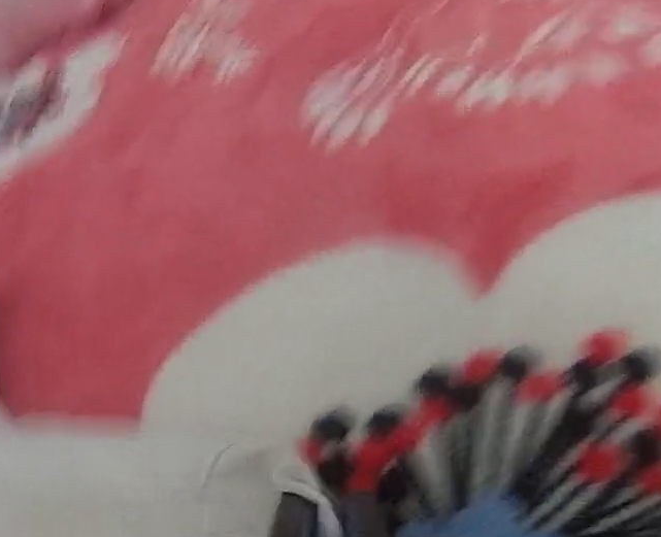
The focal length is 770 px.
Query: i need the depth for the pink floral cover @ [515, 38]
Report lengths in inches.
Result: 16.8 inches
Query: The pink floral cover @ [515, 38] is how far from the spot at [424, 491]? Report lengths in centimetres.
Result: 30.8 centimetres
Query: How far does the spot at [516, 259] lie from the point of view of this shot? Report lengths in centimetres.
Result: 26.5 centimetres
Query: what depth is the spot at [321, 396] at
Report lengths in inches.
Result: 9.7 inches
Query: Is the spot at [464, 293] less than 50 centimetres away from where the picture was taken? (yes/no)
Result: yes
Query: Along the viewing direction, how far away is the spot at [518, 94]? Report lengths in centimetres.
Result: 36.5 centimetres
